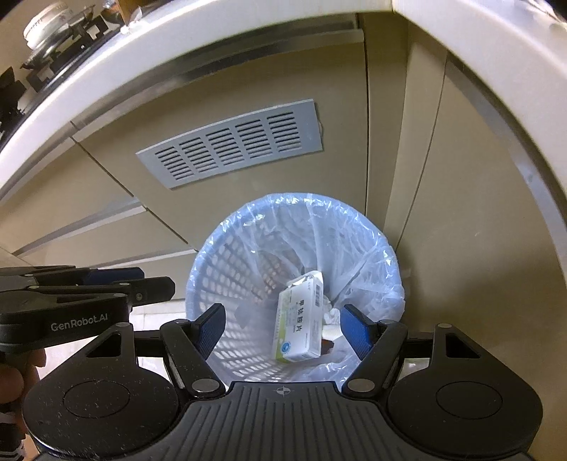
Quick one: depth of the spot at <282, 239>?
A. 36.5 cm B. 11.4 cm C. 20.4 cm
A
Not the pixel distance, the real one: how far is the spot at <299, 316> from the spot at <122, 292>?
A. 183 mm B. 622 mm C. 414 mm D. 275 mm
D
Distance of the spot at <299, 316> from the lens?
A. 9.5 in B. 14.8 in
B
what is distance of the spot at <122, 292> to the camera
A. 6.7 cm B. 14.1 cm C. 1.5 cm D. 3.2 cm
B
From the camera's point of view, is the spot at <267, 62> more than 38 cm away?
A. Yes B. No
B
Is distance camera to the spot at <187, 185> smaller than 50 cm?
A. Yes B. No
A
